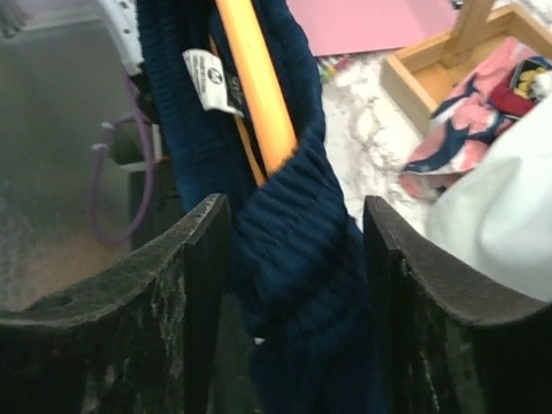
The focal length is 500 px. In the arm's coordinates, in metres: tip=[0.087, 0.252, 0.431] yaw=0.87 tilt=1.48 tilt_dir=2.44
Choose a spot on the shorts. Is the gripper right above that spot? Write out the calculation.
Shorts: at (166, 92)
Spot straight below the gripper: (299, 205)
Offset right in the image ≈ -0.081 m
Offset up in the image ≈ 0.119 m
Image right, in the arm's axes = (cos(yaw), sin(yaw)) = (cos(0.87), sin(0.87)) = (0.645, 0.764)
Image up, in the arm's axes = (-sin(yaw), cos(yaw)) = (-0.764, 0.645)
Move = offset right * image right + offset up * image up = -0.081 * (0.645, 0.764) + 0.119 * (-0.764, 0.645) = (-0.143, 0.015) m
Goal = tip + move = (0.087, 0.252) + (-0.143, 0.015) = (-0.056, 0.267) m
Length of the move = sqrt((-0.143)^2 + 0.015^2) = 0.144 m
Lined up (within 0.02 m)? 0.144 >= 0.02, so no
